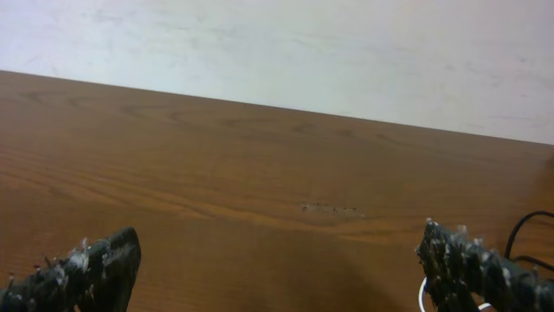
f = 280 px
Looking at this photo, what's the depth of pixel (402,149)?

Approx. 20.2 in.

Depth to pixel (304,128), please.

Approx. 21.2 in.

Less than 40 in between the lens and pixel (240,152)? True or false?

True.

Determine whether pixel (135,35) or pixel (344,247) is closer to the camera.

Pixel (344,247).

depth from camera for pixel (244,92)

Approx. 23.6 in.

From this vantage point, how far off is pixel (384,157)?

Approx. 19.0 in.

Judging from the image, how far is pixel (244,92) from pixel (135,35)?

Approx. 9.7 in.

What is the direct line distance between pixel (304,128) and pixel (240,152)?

Approx. 5.9 in.

